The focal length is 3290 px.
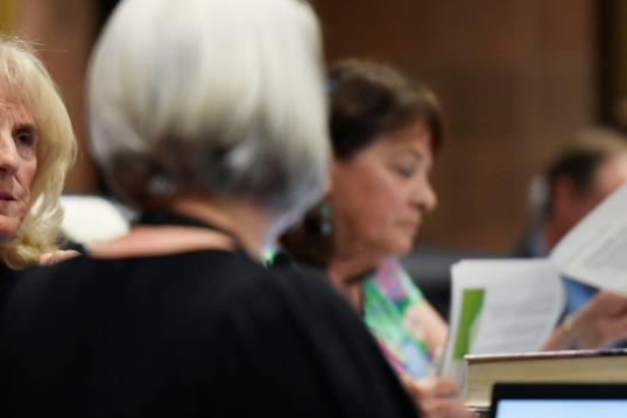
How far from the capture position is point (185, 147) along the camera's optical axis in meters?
2.98

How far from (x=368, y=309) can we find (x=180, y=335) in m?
4.37

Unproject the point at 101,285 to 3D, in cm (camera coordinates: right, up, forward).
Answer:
(-20, -7, 308)

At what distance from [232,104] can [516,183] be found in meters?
11.8

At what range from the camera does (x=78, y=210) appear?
8409 mm

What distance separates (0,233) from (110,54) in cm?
209

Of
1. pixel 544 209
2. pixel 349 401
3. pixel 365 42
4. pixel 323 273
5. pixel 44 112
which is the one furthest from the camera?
pixel 365 42

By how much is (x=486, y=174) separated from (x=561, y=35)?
71 cm

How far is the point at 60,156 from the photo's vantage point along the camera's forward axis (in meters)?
5.46

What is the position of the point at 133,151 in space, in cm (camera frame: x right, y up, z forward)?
(-17, 5, 303)

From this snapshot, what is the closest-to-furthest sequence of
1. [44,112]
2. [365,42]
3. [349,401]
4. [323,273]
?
[349,401] → [44,112] → [323,273] → [365,42]

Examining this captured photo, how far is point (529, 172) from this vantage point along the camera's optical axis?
14718 millimetres

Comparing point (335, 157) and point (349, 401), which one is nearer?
point (349, 401)

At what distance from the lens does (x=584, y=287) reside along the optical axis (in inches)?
345

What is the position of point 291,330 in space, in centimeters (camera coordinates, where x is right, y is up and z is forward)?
(-2, -11, 288)

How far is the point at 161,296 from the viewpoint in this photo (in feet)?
9.78

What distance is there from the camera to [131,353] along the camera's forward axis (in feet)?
9.79

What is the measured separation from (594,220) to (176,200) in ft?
9.99

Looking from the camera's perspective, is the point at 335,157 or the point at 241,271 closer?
the point at 241,271

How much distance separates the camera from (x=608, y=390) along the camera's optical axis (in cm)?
352

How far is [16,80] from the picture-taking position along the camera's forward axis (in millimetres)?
5223

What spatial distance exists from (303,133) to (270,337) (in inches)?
8.1
